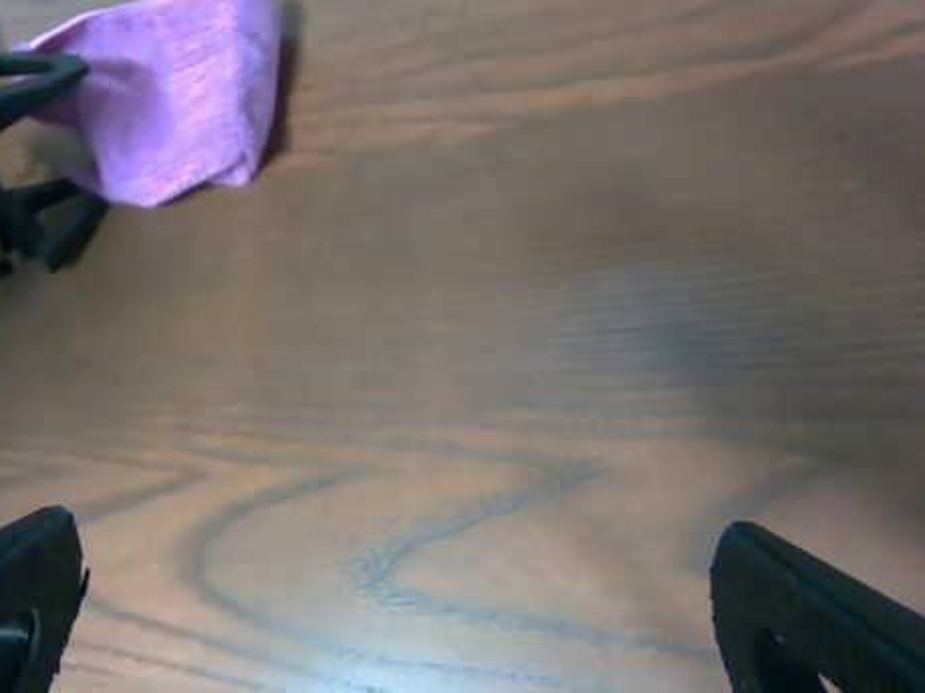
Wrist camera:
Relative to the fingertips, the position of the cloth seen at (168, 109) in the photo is higher.
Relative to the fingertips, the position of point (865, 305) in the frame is higher.
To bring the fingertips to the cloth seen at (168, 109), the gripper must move 13.8 cm to the left, 2.8 cm up and 33.8 cm forward.
